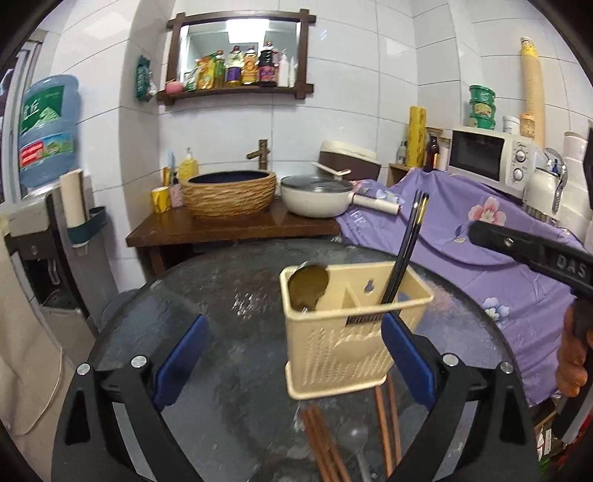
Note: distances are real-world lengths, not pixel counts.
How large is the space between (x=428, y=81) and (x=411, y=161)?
585 millimetres

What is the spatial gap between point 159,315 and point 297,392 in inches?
11.46

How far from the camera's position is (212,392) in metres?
0.245

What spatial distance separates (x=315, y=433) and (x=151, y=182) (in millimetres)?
1126

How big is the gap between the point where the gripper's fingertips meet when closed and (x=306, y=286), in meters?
0.094

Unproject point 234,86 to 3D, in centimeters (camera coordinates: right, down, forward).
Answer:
(-28.2, -75.9, 82.5)

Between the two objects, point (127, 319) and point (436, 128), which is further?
point (436, 128)

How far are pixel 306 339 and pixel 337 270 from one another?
0.084 metres

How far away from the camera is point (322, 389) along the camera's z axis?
0.246 m

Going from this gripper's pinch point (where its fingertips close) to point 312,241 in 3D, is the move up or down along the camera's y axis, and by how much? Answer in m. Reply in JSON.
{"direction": "up", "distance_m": 0.061}

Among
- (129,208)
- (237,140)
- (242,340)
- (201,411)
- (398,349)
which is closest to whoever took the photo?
(398,349)

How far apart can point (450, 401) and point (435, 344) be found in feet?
1.167

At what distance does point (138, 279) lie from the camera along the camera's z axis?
0.810 meters

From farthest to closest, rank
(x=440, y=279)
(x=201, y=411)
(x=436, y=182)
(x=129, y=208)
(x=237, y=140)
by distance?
(x=237, y=140), (x=436, y=182), (x=129, y=208), (x=440, y=279), (x=201, y=411)

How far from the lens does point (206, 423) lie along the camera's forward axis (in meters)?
0.202

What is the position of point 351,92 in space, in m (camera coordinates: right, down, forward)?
(0.309, -0.870, 1.012)

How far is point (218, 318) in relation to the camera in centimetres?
37.5

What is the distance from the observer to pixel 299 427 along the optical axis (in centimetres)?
20.9

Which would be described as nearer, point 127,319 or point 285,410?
point 285,410

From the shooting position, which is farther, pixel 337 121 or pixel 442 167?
pixel 337 121

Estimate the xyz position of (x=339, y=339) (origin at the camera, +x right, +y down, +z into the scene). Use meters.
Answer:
(0.040, 0.081, 0.193)

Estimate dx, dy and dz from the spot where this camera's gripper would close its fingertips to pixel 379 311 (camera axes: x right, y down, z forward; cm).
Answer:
(7.1, 1.7, 4.9)

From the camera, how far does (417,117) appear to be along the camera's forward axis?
3.124 ft

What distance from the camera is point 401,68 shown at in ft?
3.135

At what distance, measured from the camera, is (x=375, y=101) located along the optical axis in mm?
1050

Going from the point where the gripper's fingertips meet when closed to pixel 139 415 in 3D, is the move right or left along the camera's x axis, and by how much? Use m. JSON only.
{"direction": "left", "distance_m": 0.046}

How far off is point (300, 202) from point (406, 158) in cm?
80.1
